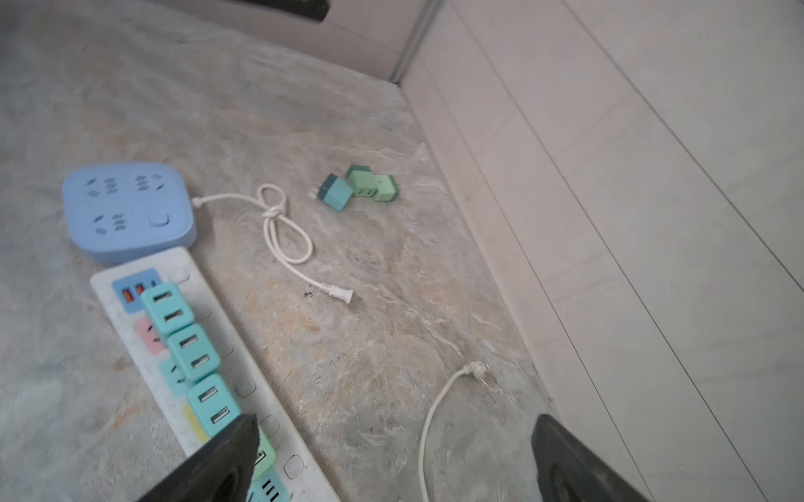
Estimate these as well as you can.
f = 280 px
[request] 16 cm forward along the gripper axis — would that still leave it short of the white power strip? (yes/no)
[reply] no
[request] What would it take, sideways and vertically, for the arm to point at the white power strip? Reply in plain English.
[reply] Correction is 8.6 cm to the left and 20.7 cm down.
